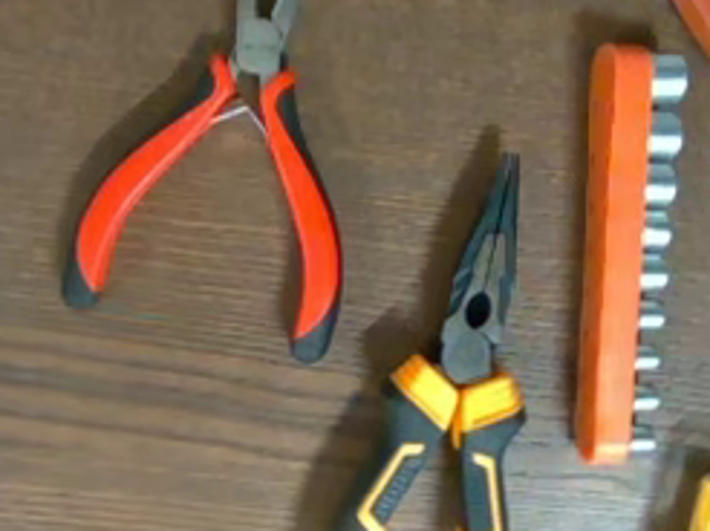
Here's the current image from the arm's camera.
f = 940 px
The camera defines the axes x right, y down, z forward. What's the position of the orange bit strip relative to it in centimetres? (7.8, -0.7, 26.6)
